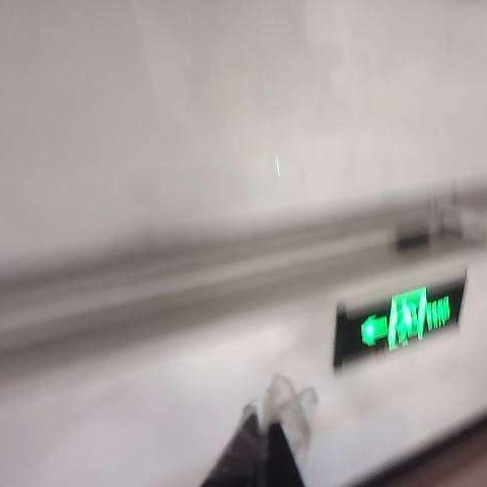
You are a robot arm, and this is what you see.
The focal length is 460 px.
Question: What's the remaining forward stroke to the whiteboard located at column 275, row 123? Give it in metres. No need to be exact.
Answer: 0.29 m ahead.

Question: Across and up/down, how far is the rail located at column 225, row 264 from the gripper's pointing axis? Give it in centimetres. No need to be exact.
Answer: It's 6 cm to the left and 12 cm down.

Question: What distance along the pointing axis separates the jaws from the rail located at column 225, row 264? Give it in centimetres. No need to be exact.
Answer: It's 27 cm.

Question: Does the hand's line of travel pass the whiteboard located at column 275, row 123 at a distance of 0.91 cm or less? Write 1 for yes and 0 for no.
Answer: 0

